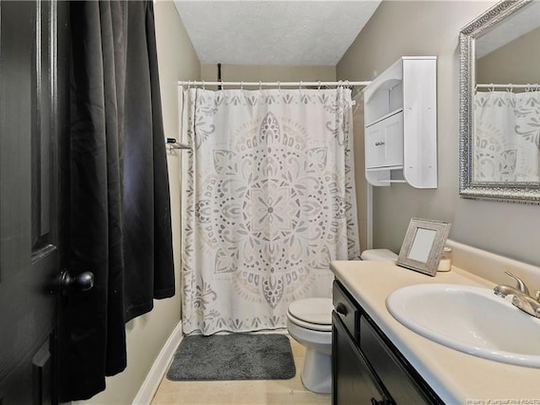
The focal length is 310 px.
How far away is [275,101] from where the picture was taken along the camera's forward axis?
222cm

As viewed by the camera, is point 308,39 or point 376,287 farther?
point 308,39

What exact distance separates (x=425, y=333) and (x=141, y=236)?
0.96 meters

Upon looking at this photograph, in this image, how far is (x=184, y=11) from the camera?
2.15 m

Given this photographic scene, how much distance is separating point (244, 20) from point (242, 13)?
0.08 meters

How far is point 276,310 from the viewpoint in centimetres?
230

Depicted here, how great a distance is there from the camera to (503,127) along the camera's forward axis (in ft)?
3.53

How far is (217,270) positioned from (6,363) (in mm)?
1787

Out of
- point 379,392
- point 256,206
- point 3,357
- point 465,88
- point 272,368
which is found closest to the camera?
point 3,357

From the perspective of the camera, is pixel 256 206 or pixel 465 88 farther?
pixel 256 206

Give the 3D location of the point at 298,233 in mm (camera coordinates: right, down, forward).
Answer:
(212, 229, 2268)

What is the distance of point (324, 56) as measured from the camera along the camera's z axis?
293 centimetres

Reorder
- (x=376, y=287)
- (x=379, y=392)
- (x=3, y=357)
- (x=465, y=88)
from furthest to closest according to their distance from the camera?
(x=465, y=88) → (x=376, y=287) → (x=379, y=392) → (x=3, y=357)

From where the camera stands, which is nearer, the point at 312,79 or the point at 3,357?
the point at 3,357

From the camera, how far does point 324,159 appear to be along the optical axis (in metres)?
2.27

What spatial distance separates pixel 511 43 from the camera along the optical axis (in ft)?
3.43

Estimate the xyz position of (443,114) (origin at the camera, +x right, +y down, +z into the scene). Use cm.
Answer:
(80, -40, 143)

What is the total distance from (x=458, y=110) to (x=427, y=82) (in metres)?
0.24

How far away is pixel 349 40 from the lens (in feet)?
8.56

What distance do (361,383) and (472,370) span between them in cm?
49

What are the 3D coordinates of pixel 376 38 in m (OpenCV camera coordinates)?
(0.75, -1.15, 2.16)

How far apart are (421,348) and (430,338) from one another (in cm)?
5

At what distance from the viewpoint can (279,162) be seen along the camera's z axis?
2.23 meters
